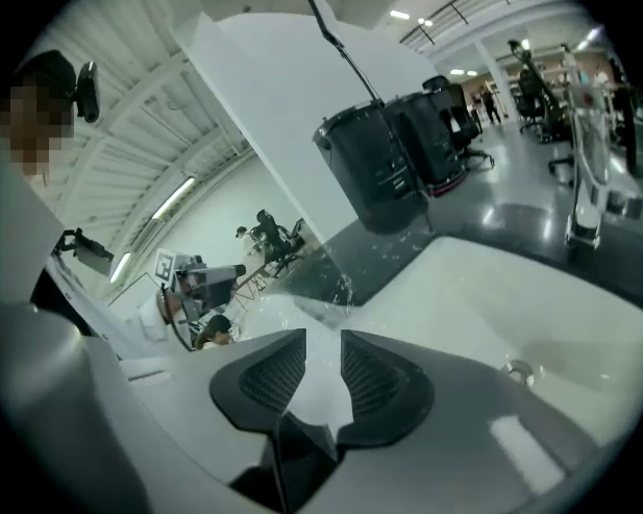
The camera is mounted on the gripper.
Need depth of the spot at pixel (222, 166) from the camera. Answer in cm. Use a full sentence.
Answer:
Along the camera's viewing axis, the spot at pixel (222, 166) is 325.9 cm out.
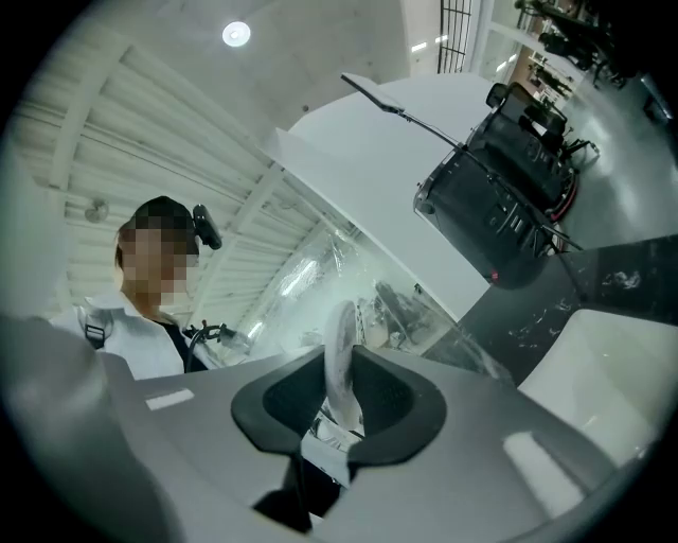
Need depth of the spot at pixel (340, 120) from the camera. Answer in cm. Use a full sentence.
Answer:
Along the camera's viewing axis, the spot at pixel (340, 120) is 171.7 cm out.
